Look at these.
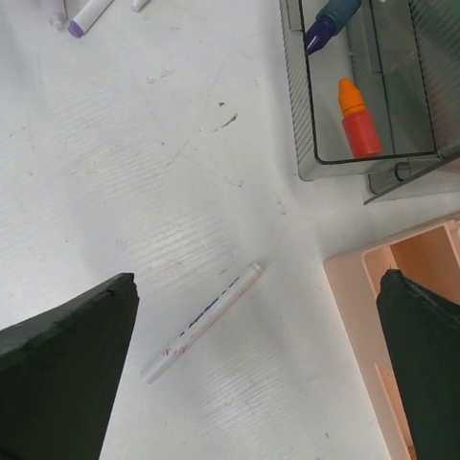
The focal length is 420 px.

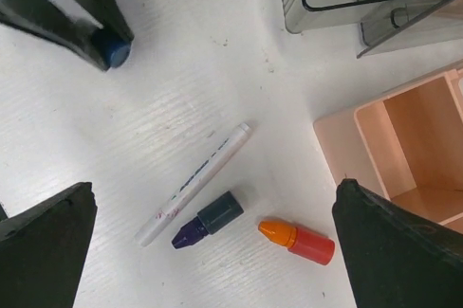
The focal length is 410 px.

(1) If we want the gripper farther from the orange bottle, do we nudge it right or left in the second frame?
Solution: left
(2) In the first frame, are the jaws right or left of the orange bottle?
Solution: left
